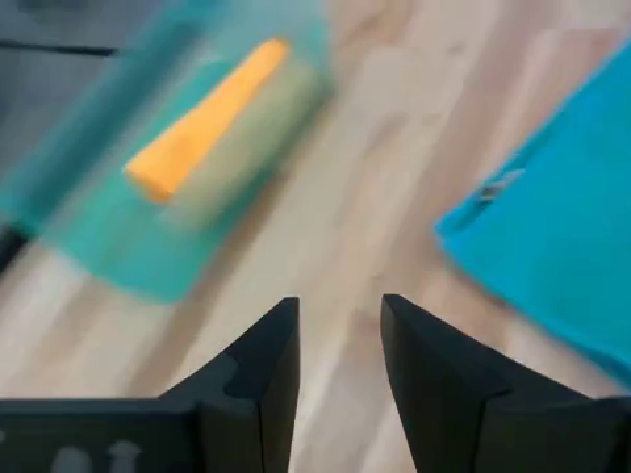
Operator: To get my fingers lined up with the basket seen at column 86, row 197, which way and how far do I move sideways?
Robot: 21.2 centimetres to the left.
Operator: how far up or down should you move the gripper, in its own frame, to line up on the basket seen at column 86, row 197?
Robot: 4.3 centimetres down.
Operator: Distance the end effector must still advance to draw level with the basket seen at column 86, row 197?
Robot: Approx. 29.3 centimetres.
